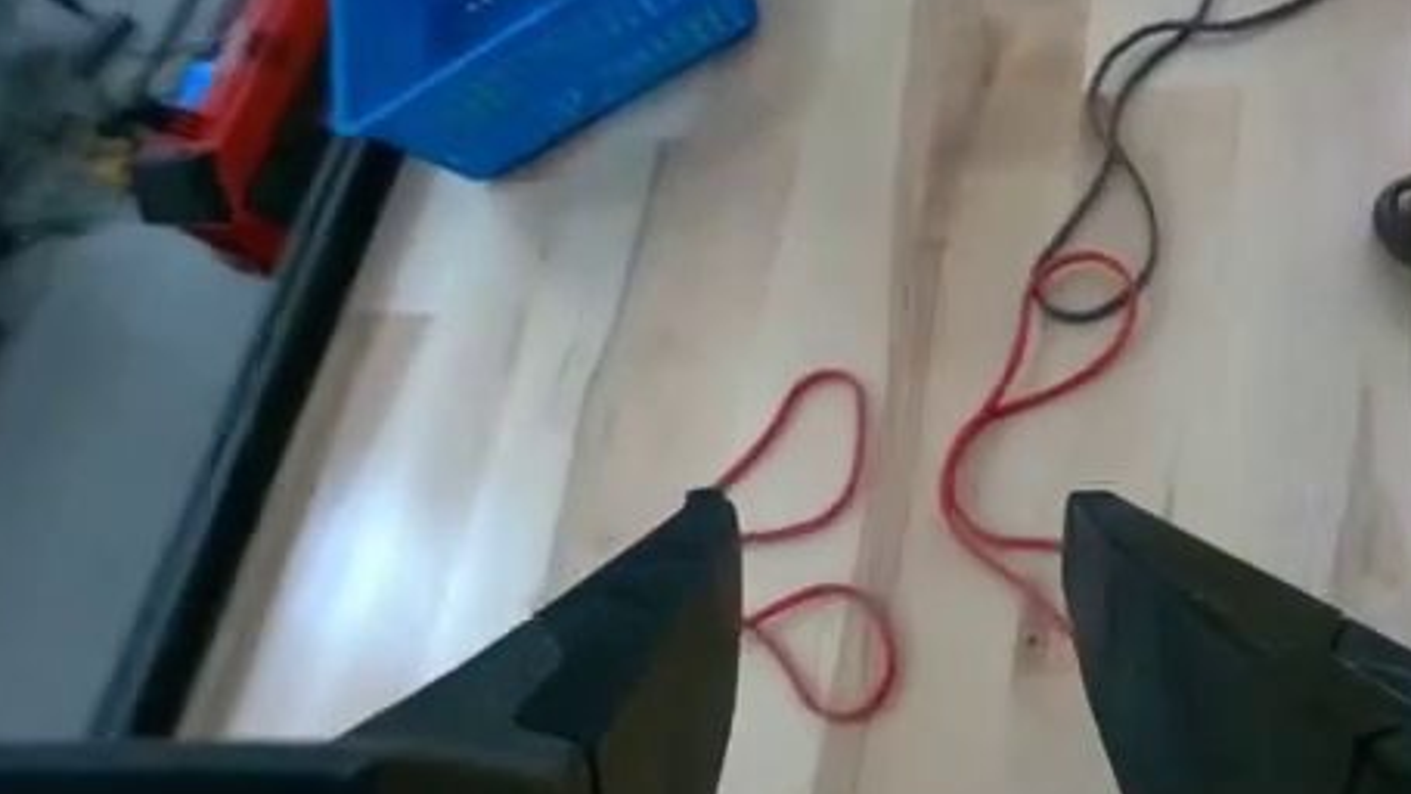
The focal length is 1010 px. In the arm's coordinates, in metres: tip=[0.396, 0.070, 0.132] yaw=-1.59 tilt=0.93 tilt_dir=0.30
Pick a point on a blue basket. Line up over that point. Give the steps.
Blue basket: pixel (472, 63)
Going straight down, the gripper lands at: (1108, 726)
Offset right in the image: about -0.160 m
Offset up in the image: about 0.203 m
Image right, in the arm's axes = (cos(yaw), sin(yaw)) = (cos(-1.59), sin(-1.59)) = (-0.019, -1.000)
Image up, in the arm's axes = (-sin(yaw), cos(yaw)) = (1.000, -0.019)
Move = offset right * image right + offset up * image up = -0.160 * (-0.019, -1.000) + 0.203 * (1.000, -0.019) = (0.206, 0.156) m
Target = tip + move = (0.396, 0.070) + (0.206, 0.156) = (0.602, 0.226) m
Distance to move = sqrt(0.206^2 + 0.156^2) = 0.258 m
Lined up before the move (within 0.02 m)? 0.258 >= 0.02, so no
